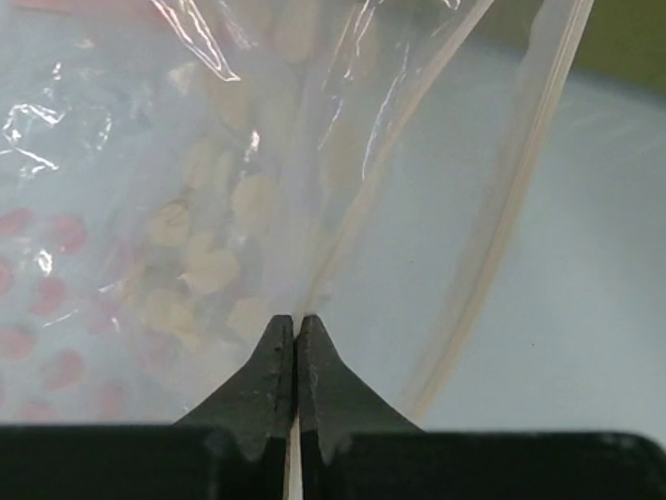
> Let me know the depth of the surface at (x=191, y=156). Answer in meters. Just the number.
0.325
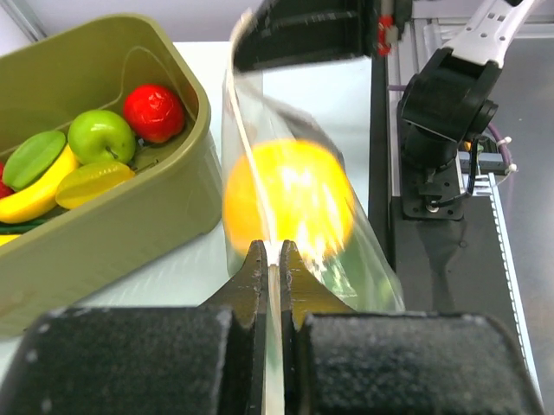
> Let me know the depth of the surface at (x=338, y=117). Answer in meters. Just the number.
0.523
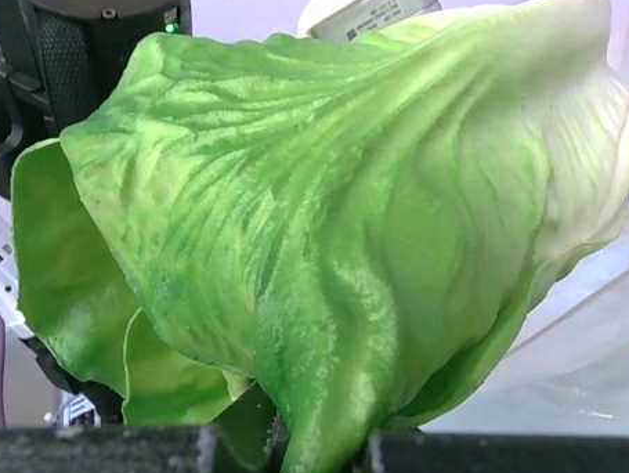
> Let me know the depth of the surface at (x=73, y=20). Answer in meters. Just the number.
0.173
